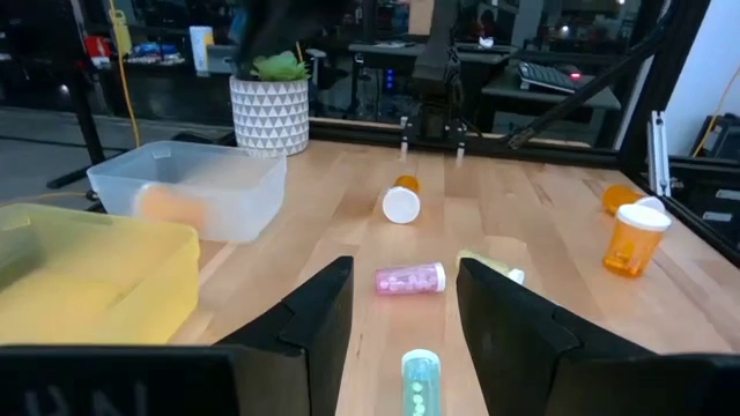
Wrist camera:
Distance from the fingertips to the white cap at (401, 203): 34.4 centimetres.
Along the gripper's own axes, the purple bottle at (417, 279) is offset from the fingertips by 3.0 centimetres to the right, 11.9 centimetres down and 20.3 centimetres forward.
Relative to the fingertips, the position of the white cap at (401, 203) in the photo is higher.
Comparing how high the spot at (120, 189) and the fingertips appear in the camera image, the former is higher.
